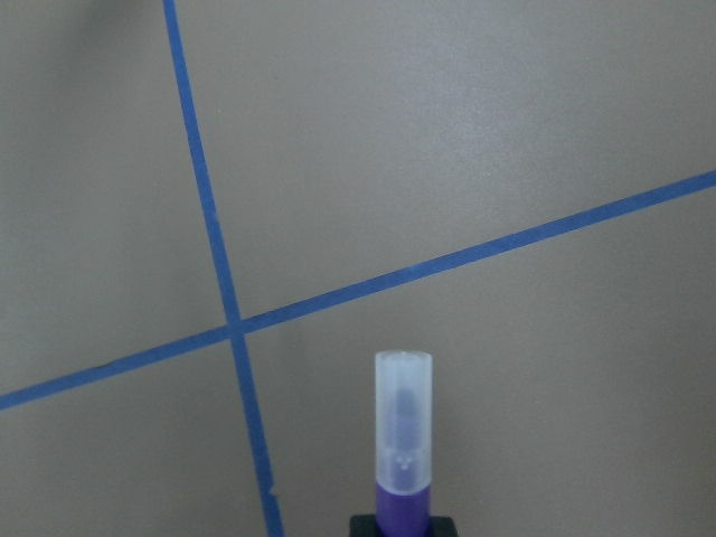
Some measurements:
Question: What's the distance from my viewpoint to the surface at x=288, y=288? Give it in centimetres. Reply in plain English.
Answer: In camera coordinates, the surface at x=288, y=288 has a depth of 36.4 cm.

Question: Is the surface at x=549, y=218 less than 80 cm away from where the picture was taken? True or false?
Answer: True.

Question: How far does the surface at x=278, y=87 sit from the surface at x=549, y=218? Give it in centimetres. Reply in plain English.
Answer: Going straight from the surface at x=549, y=218 to the surface at x=278, y=87 covers 23.9 cm.

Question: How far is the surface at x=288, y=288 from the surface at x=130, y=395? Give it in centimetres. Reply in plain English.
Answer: Between the surface at x=288, y=288 and the surface at x=130, y=395, the distance is 13.1 cm.

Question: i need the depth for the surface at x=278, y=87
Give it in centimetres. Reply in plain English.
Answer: The surface at x=278, y=87 sits 42.4 cm from the camera.

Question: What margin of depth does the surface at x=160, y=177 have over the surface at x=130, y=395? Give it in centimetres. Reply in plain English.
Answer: The range offset of the surface at x=160, y=177 beyond the surface at x=130, y=395 is 5.7 cm.

